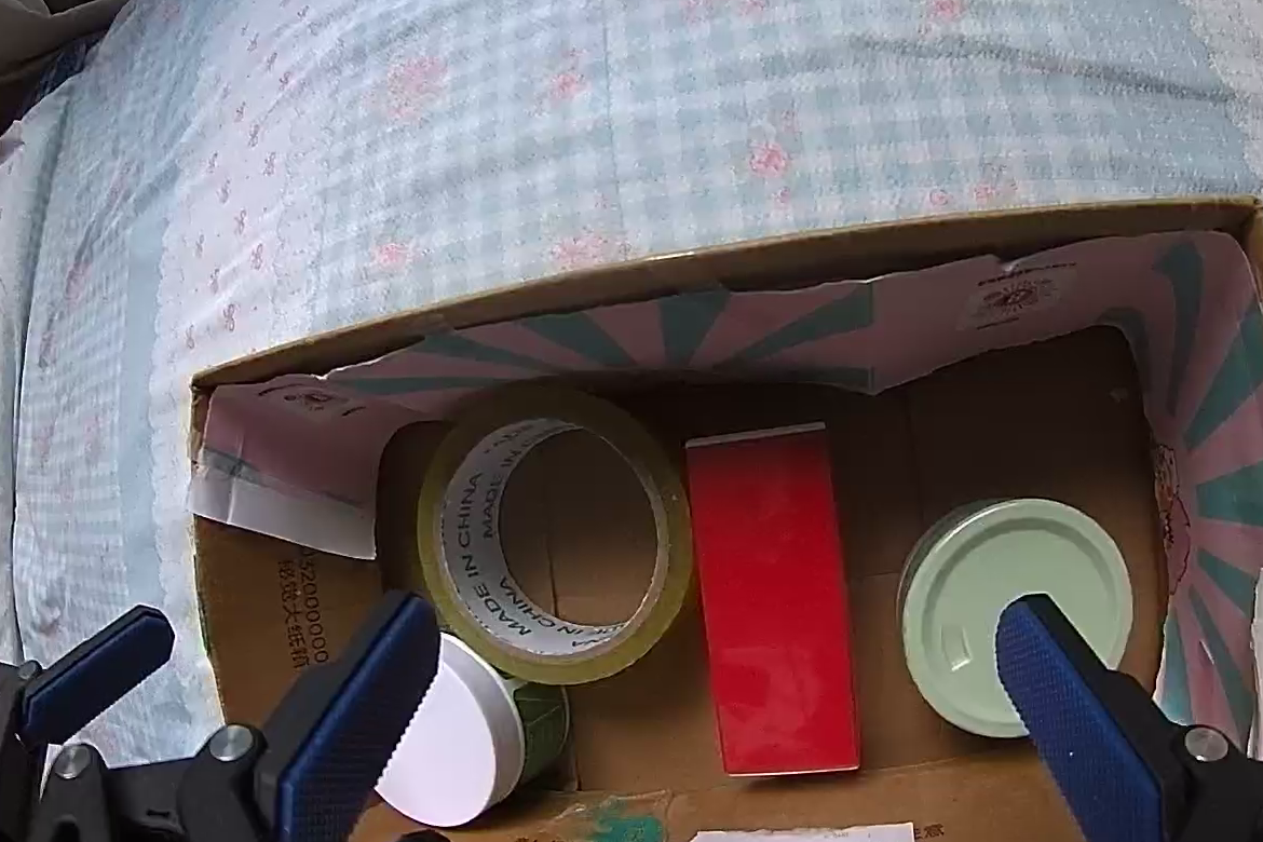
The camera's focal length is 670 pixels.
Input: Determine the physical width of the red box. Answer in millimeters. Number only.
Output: 42
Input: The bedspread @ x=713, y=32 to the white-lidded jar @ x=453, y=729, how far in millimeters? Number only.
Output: 277
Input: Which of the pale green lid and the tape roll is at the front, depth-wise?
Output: pale green lid
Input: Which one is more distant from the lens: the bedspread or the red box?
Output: bedspread
